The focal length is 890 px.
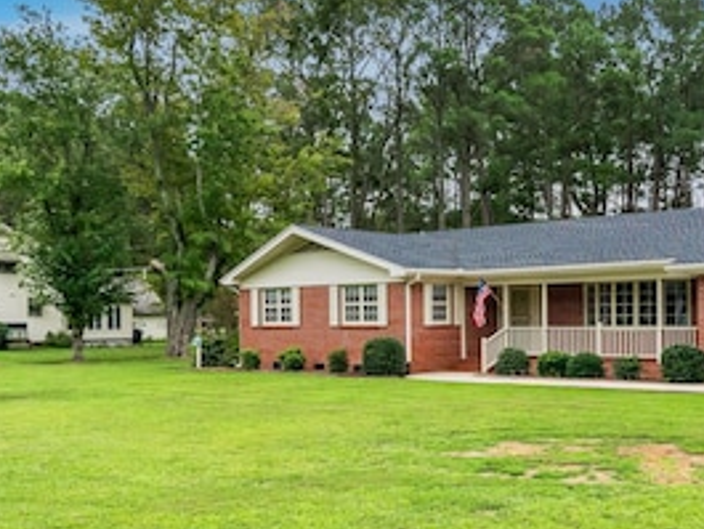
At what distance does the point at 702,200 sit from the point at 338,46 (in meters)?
19.3

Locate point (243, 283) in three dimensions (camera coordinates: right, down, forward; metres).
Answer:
(-3.09, 0.61, 27.92)

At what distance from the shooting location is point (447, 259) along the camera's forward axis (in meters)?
24.0

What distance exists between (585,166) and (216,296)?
19.1 m

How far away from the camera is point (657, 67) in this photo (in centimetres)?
4296

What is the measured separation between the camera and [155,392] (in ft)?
62.4

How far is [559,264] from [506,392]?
5334 millimetres

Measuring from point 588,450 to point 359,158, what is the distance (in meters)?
35.8

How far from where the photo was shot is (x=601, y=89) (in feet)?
140

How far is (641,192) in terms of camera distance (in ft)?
147

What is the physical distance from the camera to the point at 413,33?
43008mm

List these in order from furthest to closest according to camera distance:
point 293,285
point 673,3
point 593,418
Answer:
point 673,3 → point 293,285 → point 593,418

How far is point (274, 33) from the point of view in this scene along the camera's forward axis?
124ft

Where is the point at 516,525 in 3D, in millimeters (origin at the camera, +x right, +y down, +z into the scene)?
(1136, 1809, 5968)

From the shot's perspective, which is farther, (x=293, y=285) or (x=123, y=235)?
(x=123, y=235)

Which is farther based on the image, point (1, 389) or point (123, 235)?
point (123, 235)

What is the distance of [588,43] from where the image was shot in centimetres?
4200

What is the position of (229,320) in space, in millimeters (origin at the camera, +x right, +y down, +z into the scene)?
(-4647, 2302, 37205)

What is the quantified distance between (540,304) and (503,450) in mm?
14569

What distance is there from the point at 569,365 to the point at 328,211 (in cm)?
2601

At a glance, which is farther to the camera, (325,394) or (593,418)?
(325,394)

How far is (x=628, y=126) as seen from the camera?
140ft

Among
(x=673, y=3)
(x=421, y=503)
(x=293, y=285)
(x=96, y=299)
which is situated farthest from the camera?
(x=673, y=3)
